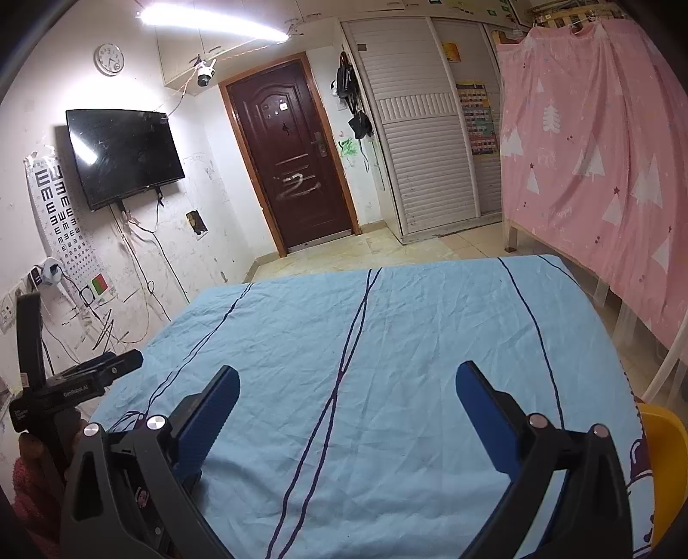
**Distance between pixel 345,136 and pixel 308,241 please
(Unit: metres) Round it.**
~1.16 m

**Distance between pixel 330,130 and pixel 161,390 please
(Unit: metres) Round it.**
~2.54 m

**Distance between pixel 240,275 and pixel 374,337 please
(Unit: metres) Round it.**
~2.31 m

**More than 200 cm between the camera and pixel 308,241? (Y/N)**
Y

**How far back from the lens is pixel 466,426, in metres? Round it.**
~0.14 m

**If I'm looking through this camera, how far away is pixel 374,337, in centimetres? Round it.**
~24 cm

